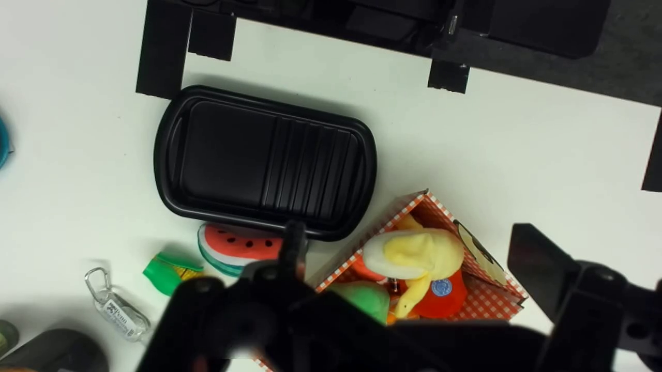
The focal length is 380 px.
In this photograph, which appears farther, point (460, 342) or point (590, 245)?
point (590, 245)

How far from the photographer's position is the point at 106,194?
0.461 metres

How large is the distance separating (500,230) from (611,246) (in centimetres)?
16.6

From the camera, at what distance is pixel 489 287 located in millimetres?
443

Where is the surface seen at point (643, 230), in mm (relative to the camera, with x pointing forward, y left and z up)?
(531, -435, -61)

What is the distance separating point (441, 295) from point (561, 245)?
223 mm

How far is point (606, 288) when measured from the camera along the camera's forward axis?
10.7 cm

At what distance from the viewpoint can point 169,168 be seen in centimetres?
44.4

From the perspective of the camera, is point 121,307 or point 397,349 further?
point 121,307

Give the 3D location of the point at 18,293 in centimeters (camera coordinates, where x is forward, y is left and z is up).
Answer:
(47.3, 39.0, -13.3)

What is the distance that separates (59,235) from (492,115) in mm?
560

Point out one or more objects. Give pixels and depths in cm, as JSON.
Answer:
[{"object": "black pot", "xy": [66, 347], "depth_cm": 44.5}, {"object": "black square tray", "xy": [264, 160], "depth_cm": 46.2}]

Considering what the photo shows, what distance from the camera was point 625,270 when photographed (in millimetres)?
540

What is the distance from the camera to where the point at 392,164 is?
1.588ft

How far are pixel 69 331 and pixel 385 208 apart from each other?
42.6 centimetres

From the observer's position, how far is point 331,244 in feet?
1.616

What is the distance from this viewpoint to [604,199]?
1.697ft

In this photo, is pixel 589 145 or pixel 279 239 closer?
pixel 279 239
